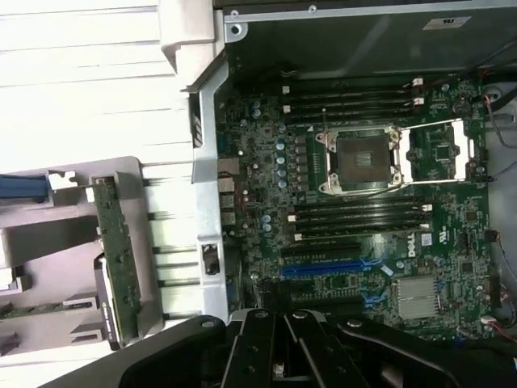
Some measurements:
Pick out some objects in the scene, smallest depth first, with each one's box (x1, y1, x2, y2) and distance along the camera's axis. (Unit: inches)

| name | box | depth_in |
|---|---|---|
| blue plastic part | [0, 175, 49, 200] | 11.8 |
| blue plastic part | [216, 133, 230, 154] | 13.7 |
| blue plastic part | [280, 259, 382, 278] | 13.7 |
| blue plastic part | [361, 290, 387, 308] | 13.8 |
| silver heatsink | [397, 276, 438, 319] | 13.8 |
| green motherboard | [217, 76, 494, 340] | 13.9 |
| blue plastic part | [452, 337, 465, 348] | 14.1 |

